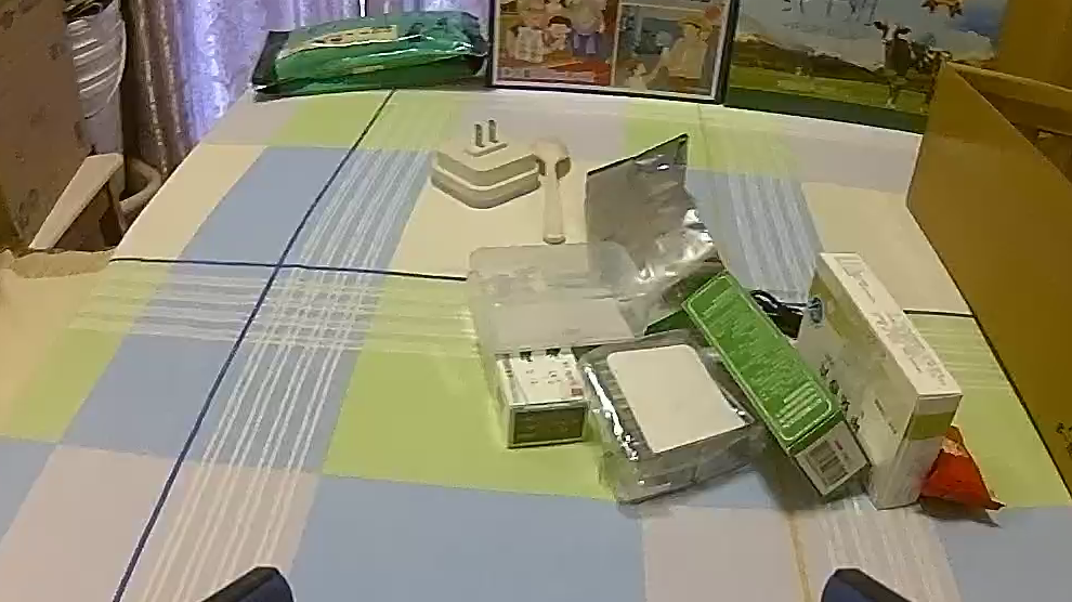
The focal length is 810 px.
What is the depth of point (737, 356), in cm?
37.5
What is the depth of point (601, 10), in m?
0.680
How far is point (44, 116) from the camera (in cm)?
111.2
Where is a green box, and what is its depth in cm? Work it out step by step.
Position in the image: (760, 358)
Opposite edges: (749, 404), (804, 362)
Size in pixels = √((804 − 749)² + (404 − 362)²) = 69 px
Real size ≈ 3.2 cm
Distance = focal length × real size ÷ size in pixels = 810 × 3.2 ÷ 69 = 37.6 cm
